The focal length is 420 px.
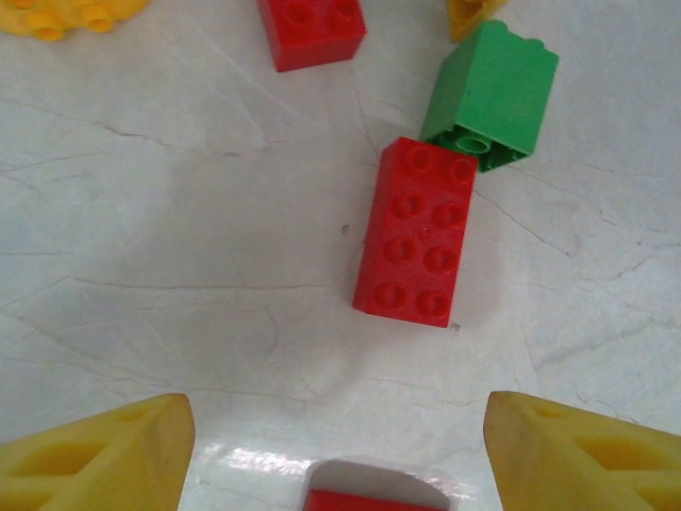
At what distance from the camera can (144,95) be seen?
0.145 metres

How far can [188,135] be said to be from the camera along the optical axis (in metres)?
0.148

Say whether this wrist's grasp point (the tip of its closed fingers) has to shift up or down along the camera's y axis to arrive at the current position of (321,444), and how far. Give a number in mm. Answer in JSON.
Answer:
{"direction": "down", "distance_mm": 35}

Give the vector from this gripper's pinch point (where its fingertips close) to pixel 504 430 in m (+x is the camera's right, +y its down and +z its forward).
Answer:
(0.033, 0.000, -0.010)

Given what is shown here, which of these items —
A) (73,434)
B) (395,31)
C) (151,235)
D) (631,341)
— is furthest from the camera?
(631,341)

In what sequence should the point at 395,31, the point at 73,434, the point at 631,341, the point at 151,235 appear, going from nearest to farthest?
the point at 73,434
the point at 151,235
the point at 395,31
the point at 631,341

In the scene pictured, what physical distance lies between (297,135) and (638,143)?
15.9cm

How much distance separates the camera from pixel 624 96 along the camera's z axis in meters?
0.190

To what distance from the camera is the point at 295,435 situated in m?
0.155

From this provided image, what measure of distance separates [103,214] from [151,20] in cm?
7.0

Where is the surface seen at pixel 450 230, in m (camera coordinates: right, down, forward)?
(0.042, -0.009, 0.150)

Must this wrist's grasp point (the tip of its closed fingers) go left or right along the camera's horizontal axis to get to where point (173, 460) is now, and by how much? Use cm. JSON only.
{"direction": "left", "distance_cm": 3.3}

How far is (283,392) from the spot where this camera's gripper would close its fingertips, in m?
0.066

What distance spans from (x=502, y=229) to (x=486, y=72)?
65mm

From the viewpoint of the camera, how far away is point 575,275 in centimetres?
18.3

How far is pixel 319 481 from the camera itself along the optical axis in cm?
15.6

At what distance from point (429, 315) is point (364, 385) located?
0.038 metres

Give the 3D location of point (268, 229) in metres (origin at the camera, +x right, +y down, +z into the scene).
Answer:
(-0.024, -0.010, 0.154)

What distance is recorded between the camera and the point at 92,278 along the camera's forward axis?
0.140 metres

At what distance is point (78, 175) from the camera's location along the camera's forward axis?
0.459 feet

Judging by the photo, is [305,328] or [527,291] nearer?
[305,328]

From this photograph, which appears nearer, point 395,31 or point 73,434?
point 73,434

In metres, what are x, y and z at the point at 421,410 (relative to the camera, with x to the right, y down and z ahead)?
(0.035, 0.061, 0.166)

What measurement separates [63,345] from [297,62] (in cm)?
12.7

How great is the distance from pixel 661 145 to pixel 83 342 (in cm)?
25.8

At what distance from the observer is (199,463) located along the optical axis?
5.82 inches

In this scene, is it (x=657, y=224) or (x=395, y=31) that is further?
(x=657, y=224)
